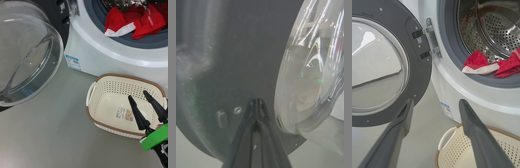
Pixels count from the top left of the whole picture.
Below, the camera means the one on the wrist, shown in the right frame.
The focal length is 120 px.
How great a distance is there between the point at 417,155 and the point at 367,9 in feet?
1.91

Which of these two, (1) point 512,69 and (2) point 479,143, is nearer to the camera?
(2) point 479,143

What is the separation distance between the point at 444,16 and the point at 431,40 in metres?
0.09

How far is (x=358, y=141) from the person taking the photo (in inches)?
26.03

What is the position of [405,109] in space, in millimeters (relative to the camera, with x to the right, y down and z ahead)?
(-24, 21, 88)

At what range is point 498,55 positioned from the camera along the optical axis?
544 millimetres

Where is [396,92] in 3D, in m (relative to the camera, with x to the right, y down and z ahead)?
(-0.140, 0.030, 0.402)

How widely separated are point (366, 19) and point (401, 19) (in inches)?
3.70

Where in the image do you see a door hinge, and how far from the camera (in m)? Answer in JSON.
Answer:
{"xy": [433, 40], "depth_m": 0.398}

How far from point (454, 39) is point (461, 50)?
0.157 ft

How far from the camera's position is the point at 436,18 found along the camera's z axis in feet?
1.13

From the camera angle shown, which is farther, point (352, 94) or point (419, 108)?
point (419, 108)

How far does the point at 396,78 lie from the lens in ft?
1.26

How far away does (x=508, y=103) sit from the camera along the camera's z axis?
0.32m

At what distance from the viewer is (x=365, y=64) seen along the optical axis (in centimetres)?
33.3

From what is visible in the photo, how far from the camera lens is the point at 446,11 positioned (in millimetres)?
322

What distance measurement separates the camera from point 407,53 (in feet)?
1.21

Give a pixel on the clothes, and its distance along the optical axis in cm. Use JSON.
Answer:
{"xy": [517, 60], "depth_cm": 29.3}
